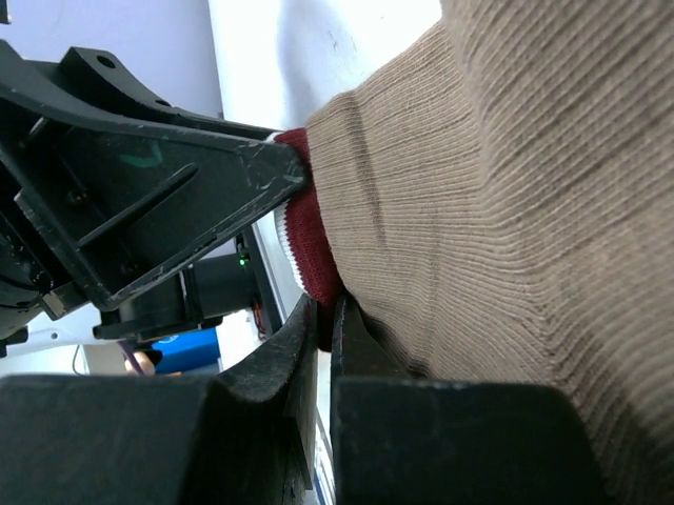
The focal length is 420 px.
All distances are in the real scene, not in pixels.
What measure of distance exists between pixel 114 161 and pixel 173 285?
0.28m

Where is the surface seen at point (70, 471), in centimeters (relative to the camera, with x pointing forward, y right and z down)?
(2.9, -2.0, 1.6)

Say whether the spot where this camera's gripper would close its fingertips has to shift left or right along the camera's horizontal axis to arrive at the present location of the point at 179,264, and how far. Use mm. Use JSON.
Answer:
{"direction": "left", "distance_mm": 51}

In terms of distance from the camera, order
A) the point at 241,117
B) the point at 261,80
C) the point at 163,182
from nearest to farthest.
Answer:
the point at 163,182, the point at 261,80, the point at 241,117

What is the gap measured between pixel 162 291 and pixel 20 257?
25.4 cm

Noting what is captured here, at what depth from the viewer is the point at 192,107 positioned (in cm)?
59.1

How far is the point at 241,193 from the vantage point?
0.13m

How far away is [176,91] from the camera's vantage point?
0.57 metres

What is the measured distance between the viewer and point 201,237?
0.451 ft

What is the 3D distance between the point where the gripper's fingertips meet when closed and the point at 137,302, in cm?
29.7

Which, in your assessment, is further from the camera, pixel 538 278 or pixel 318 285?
pixel 318 285

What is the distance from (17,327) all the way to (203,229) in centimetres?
13.9

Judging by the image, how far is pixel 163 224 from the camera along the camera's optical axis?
14.2cm

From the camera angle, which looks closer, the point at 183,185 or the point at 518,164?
the point at 518,164

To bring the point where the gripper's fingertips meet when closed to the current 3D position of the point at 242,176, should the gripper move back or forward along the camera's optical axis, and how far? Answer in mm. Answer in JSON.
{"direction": "back", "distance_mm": 19}

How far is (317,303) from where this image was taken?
0.426 ft

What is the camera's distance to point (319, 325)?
0.353ft

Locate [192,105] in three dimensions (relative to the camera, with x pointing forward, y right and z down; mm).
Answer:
(591, -220, -208)

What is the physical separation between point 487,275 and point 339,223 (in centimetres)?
5.7

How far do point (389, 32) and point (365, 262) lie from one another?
0.06 meters

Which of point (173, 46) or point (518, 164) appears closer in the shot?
point (518, 164)

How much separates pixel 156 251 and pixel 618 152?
13.9cm

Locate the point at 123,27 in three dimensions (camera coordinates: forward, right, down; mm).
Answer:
(502, -272, -273)

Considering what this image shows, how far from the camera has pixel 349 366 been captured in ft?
0.27

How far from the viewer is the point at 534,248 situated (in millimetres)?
63

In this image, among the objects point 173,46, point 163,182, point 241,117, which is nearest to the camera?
point 163,182

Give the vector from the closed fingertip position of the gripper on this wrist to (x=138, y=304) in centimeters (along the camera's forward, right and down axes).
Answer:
(22.9, -18.5, 3.1)
